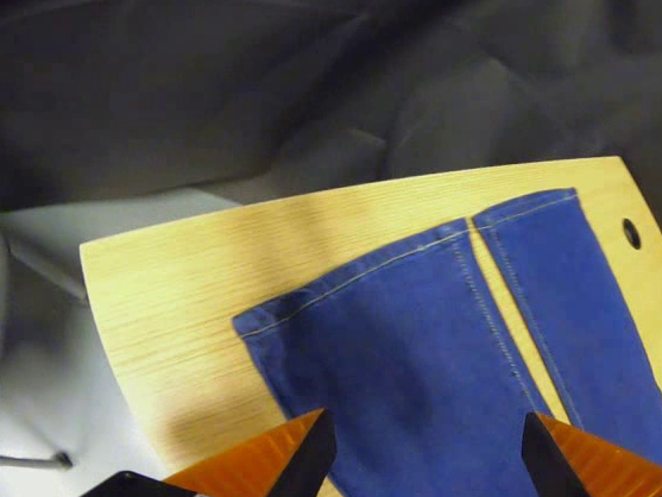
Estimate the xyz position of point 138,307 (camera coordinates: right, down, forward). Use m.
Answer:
(-0.117, 0.037, 0.204)

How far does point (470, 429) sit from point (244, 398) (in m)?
0.162

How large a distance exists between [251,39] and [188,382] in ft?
1.874

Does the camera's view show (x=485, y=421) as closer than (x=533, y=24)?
Yes

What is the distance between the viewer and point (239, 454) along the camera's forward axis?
0.108m

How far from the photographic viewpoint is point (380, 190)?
0.316m

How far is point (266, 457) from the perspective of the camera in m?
0.107

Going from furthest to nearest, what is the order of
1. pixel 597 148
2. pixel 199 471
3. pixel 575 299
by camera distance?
1. pixel 597 148
2. pixel 575 299
3. pixel 199 471

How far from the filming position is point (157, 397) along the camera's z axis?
0.606 feet

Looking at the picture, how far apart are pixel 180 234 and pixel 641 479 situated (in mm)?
264

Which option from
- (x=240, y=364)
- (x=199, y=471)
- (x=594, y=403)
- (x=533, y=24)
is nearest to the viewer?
(x=199, y=471)

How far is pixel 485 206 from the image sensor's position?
14.19 inches

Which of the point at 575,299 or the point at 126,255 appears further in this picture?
the point at 575,299

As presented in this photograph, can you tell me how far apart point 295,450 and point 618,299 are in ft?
1.545

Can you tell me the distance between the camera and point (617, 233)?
1.535ft

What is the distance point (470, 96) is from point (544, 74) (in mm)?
173

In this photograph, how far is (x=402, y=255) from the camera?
0.929ft

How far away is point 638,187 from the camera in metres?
0.591

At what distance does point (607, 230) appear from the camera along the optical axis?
1.508 feet

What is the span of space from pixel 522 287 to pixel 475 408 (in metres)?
0.143

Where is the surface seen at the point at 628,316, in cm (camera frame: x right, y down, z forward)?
(38.5, 10.3, 38.1)

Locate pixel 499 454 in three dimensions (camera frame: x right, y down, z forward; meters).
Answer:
(0.119, 0.182, 0.231)

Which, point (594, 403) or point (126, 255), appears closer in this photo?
point (126, 255)
